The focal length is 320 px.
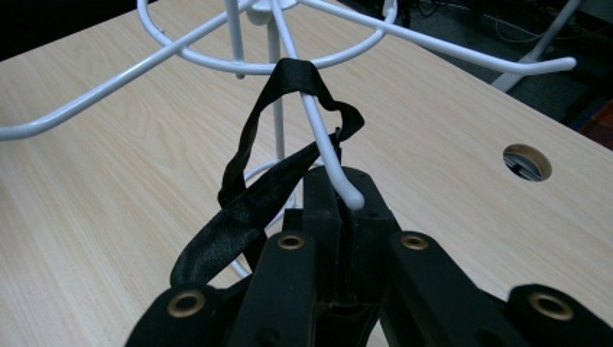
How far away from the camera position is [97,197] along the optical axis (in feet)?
0.993

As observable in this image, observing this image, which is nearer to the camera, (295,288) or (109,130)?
(295,288)

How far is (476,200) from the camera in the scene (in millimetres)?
310

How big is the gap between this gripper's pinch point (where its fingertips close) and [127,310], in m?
0.228

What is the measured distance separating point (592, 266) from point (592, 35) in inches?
69.15

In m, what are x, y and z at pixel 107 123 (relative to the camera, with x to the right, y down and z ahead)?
(-0.225, -0.056, 0.354)

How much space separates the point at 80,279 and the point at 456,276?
304 millimetres

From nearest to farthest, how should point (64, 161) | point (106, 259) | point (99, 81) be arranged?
point (106, 259) < point (64, 161) < point (99, 81)

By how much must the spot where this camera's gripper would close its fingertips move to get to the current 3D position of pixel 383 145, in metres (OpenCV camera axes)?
(0.077, -0.037, 0.233)

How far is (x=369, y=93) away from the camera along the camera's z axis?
15.31 inches

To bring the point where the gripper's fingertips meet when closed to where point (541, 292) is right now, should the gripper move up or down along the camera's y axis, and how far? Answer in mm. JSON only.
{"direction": "down", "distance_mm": 16}

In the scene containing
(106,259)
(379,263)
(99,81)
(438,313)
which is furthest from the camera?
(99,81)

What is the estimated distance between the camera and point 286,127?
356mm

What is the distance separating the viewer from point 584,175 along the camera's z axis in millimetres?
330

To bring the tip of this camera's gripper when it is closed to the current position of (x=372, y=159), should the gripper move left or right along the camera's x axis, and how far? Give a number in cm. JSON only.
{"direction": "right", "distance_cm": 6.2}

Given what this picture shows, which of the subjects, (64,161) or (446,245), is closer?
(446,245)

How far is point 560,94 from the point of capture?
1.305 metres

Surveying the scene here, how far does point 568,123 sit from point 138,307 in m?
1.182

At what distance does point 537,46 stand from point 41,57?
171.6cm

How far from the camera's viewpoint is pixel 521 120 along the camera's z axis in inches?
14.60

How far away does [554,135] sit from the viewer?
0.359m

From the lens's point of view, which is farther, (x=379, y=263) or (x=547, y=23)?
(x=547, y=23)

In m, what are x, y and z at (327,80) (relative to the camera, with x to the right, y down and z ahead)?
(0.027, -0.118, 0.400)

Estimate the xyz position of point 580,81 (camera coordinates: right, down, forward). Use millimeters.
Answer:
(1186, -395, 1348)

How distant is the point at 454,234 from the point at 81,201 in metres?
0.354

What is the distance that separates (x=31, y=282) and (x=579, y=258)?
47.4 centimetres

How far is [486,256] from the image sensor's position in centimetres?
27.9
